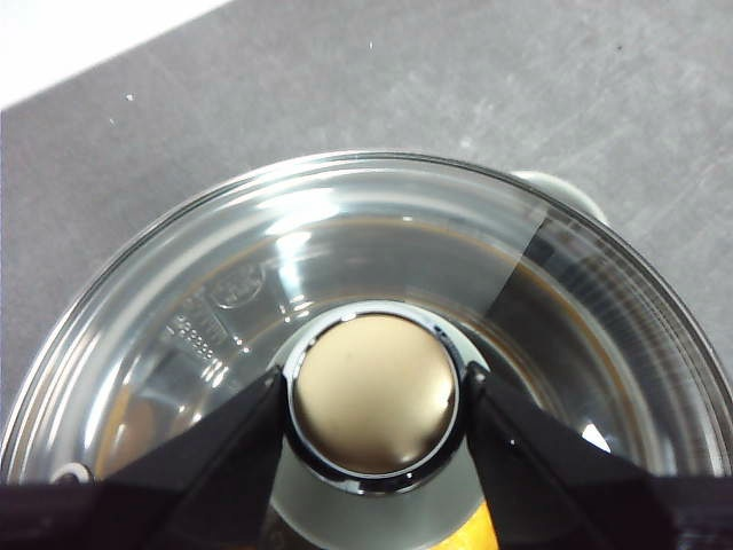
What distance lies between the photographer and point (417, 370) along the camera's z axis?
116 millimetres

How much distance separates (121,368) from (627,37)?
0.507m

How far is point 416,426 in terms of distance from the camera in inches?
4.39

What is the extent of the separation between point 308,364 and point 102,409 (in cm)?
10.0

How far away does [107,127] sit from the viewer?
43.4 centimetres

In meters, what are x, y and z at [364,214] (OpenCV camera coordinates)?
(-0.004, -0.024, 0.208)

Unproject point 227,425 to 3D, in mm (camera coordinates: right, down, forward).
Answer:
(-27, 28, 96)

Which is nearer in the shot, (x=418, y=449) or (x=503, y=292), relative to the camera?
(x=418, y=449)

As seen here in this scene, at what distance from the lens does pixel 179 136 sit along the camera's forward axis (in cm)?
42.6

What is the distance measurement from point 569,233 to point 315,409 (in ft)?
0.414

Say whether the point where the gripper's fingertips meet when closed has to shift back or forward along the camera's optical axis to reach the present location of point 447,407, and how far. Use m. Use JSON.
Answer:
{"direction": "back", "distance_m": 0.019}

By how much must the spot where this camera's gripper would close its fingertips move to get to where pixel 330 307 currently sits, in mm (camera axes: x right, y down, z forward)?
(-18, -14, 82)

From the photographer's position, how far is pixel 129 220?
391 mm

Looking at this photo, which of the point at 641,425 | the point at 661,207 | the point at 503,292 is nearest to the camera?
the point at 641,425

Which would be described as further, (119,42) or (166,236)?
(119,42)

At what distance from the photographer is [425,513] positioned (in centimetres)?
12.6

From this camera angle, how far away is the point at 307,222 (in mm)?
207

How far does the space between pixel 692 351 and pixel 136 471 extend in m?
0.170

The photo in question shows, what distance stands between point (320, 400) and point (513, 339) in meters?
0.117

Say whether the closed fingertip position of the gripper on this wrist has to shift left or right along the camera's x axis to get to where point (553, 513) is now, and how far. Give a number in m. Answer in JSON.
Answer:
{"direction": "right", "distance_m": 0.027}

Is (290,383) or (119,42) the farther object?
(119,42)

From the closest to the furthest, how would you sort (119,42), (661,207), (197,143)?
(661,207) → (197,143) → (119,42)

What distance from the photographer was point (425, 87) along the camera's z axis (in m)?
0.453

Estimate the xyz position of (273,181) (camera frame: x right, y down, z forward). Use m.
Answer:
(-0.040, -0.037, 0.205)

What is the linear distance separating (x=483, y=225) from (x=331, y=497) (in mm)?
119

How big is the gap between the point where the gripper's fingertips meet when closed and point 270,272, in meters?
0.089

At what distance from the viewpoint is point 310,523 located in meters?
0.127
